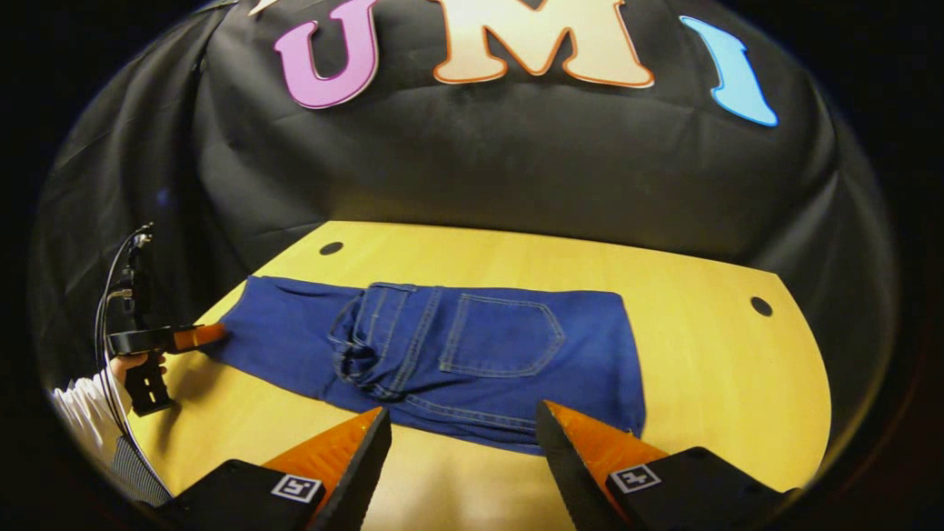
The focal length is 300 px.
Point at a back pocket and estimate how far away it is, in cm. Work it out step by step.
Position in the image: (503, 342)
Edges: (449, 332), (560, 345)
Apparent size = sqrt((560 - 449)^2 + (345 - 332)^2) = 112 px
Real size: about 13.2 cm
Distance = focal length * real size / apparent size = 300 * 13.2 / 112 = 35.4 cm
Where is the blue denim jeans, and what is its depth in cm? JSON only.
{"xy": [298, 324], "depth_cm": 42.1}
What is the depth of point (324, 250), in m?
0.615
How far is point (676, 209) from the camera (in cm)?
41.7
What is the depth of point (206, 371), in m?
0.343
